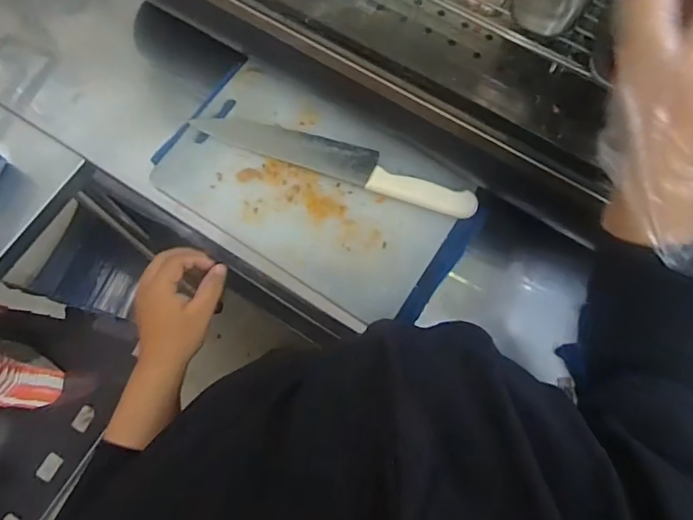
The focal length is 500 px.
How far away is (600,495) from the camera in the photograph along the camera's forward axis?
9.44 inches

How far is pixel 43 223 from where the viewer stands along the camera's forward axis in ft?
2.15

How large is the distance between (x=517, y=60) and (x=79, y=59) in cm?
79.6

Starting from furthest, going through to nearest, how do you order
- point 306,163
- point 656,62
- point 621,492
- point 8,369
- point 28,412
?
point 28,412, point 8,369, point 306,163, point 656,62, point 621,492

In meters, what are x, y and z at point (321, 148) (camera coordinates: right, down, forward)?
(-0.032, -0.142, 0.636)

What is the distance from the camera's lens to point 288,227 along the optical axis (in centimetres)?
61.0

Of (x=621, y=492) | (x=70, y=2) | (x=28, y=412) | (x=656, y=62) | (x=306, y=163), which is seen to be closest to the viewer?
(x=621, y=492)

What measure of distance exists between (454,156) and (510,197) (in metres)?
0.08

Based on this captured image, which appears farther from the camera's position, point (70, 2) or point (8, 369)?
point (8, 369)

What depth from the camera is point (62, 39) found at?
0.89m

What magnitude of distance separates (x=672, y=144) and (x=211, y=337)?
4.219ft

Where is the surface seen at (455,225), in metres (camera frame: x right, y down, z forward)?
(0.135, -0.043, 0.618)

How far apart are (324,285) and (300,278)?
29 mm

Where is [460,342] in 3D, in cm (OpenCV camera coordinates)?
(8.5, 6.1, 37.4)

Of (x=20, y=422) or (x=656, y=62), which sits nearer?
(x=656, y=62)

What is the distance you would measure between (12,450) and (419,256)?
130.7cm

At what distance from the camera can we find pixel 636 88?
0.30 meters

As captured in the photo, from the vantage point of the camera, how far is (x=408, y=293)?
589 millimetres

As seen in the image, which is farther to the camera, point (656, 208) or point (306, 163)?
point (306, 163)

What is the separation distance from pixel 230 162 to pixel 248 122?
6.1cm

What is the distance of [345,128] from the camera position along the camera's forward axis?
25.35 inches

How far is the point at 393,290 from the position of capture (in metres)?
0.59

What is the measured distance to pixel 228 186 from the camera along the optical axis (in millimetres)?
625
